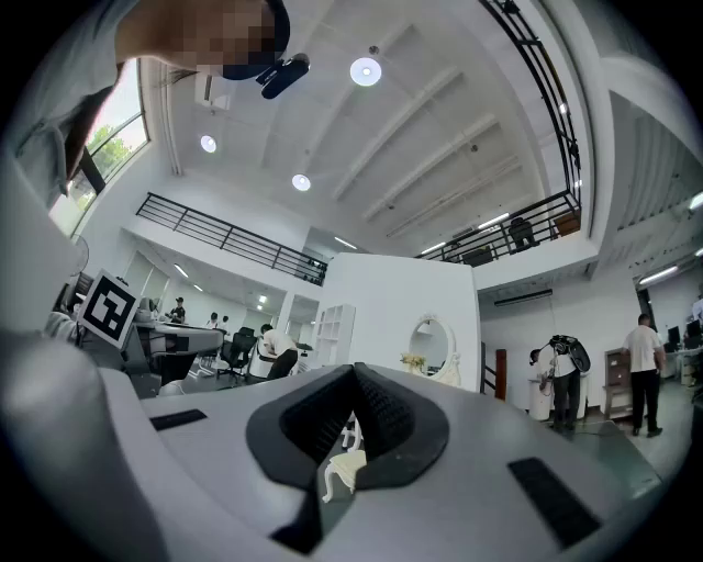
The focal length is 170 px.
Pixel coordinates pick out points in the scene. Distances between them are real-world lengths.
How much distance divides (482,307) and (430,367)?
8.663 ft

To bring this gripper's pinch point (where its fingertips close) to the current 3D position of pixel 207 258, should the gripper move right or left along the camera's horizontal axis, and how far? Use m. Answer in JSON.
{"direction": "left", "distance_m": 3.578}

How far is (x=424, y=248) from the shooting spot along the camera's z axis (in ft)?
21.595

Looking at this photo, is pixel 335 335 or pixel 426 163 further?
pixel 426 163

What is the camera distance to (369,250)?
20.245 ft

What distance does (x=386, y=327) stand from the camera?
7.133 feet

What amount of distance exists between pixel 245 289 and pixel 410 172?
628.7cm

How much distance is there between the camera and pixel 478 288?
256.8 centimetres

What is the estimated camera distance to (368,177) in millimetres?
4867

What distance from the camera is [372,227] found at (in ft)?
21.859

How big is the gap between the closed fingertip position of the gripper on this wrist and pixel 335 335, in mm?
2814

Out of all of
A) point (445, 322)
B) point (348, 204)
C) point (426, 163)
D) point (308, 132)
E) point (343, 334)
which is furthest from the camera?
point (348, 204)

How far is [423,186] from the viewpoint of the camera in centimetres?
469.3

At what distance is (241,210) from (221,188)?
107.9 centimetres

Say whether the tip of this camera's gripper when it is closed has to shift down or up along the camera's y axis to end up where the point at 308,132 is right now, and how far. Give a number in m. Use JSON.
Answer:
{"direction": "up", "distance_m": 4.045}

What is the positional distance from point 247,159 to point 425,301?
6.378 metres

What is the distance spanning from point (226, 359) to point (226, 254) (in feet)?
8.340

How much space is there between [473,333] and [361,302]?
6.147ft

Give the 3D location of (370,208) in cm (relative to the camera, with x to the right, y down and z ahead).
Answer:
(68.8, -287.7, 602.1)

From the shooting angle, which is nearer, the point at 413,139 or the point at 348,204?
the point at 413,139

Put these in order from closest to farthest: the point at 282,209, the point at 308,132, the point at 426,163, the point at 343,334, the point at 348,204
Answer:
the point at 343,334 → the point at 308,132 → the point at 426,163 → the point at 282,209 → the point at 348,204

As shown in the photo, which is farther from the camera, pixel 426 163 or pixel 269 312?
pixel 269 312

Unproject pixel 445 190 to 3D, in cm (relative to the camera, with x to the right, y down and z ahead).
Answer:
(304.7, -305.1, 464.2)

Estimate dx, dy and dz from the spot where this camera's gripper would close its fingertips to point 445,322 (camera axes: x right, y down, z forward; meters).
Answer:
(0.916, 0.332, 1.380)

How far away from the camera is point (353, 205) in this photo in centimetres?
606.2

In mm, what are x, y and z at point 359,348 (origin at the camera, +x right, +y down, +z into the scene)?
(109, 1018, 2476)

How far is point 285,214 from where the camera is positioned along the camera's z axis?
4.859 m
